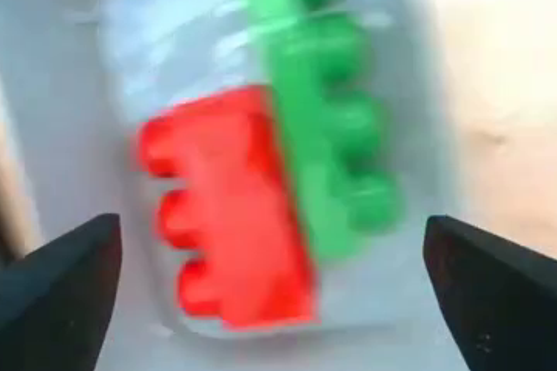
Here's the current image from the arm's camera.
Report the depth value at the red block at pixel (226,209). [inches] 8.0 in
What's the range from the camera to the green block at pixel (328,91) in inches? 7.3 in
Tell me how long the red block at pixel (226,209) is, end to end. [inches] 3.8 in
